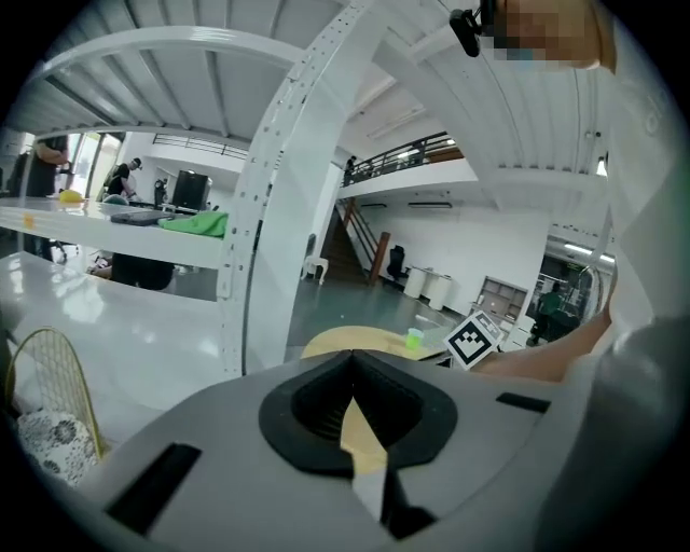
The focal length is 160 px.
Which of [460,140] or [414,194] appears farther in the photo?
[414,194]

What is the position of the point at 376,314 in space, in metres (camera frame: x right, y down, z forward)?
(0.410, 0.559, 2.194)

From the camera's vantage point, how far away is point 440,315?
2.857 meters

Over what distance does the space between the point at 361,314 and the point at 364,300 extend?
56.3 cm

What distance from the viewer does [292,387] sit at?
0.062 m

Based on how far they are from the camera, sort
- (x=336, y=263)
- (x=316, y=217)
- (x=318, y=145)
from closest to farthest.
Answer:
(x=318, y=145) → (x=316, y=217) → (x=336, y=263)

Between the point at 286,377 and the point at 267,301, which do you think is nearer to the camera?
the point at 286,377

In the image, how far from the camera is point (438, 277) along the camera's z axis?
11.083 ft

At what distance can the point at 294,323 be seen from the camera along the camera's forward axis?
1419 mm

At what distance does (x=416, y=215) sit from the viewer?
12.872 ft

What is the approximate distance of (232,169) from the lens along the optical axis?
361.0cm

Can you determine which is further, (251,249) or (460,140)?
(460,140)

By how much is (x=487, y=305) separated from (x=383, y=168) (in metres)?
4.068

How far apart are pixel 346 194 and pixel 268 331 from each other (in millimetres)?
4896

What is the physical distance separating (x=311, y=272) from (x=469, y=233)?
3.363 meters

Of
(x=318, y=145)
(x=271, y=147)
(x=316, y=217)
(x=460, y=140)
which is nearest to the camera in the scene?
(x=271, y=147)

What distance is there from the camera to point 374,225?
4.984 metres

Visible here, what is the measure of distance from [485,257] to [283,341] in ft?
12.254

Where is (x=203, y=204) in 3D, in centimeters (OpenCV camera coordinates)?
(-188.7, -91.5, 163.2)

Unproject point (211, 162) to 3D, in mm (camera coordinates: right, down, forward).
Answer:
(-3779, -3129, 3235)

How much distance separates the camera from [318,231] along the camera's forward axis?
2.824 meters

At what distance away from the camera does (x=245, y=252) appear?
0.851 ft

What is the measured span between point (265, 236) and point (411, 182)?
3309mm
